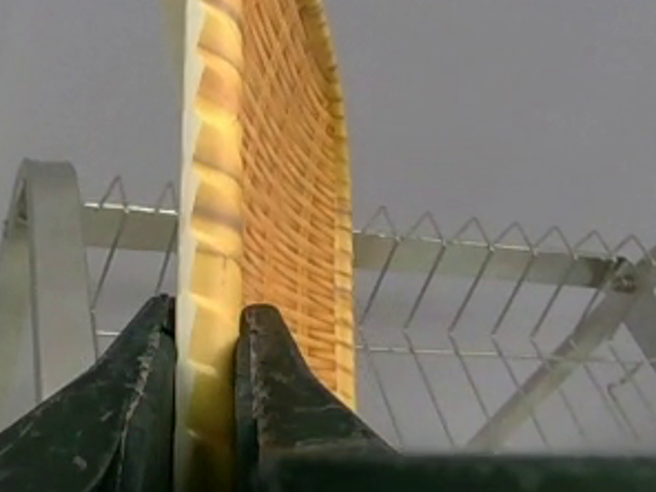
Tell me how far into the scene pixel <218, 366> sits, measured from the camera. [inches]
4.6 inches
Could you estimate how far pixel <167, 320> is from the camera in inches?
5.1 inches
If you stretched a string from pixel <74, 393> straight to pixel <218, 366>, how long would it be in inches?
0.9 inches
